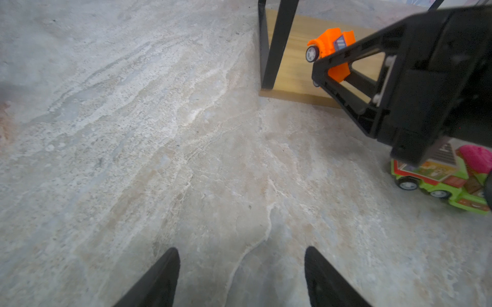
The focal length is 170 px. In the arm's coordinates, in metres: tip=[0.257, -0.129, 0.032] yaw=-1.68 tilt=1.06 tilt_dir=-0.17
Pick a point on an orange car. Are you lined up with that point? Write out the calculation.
Orange car: at (332, 41)
Going straight down, the gripper lands at: (236, 260)
Gap right in the picture ≈ 0.076 m
Gap up in the picture ≈ 0.151 m
Picture right, in the arm's axes = (cos(yaw), sin(yaw)) = (cos(-1.68), sin(-1.68)) = (-0.109, -0.994)
Picture up, in the arm's axes = (-sin(yaw), cos(yaw)) = (0.994, -0.109)
Move = gap right × picture right + gap up × picture up = 0.076 × (-0.109, -0.994) + 0.151 × (0.994, -0.109) = (0.142, -0.092) m
Goal = tip + move = (0.257, -0.129) + (0.142, -0.092) = (0.399, -0.221) m
Length of the move = √(0.142² + (-0.092)²) = 0.169 m
Lined up (within 0.02 m)? 0.169 ≥ 0.02, so no
